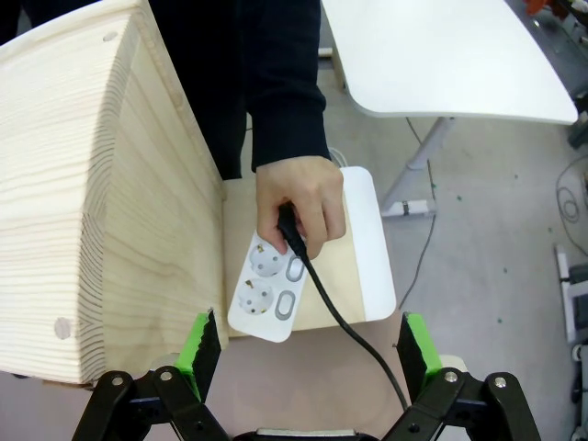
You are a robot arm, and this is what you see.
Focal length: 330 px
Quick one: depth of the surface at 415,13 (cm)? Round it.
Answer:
About 64 centimetres.
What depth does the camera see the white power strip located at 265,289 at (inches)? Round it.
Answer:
About 14 inches.
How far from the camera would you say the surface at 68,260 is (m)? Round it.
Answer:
About 0.10 metres.
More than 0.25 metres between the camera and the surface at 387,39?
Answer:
Yes.
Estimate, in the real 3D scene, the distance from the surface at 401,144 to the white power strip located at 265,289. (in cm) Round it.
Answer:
About 140 centimetres.
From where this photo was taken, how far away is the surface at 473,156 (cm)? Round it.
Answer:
About 152 centimetres.
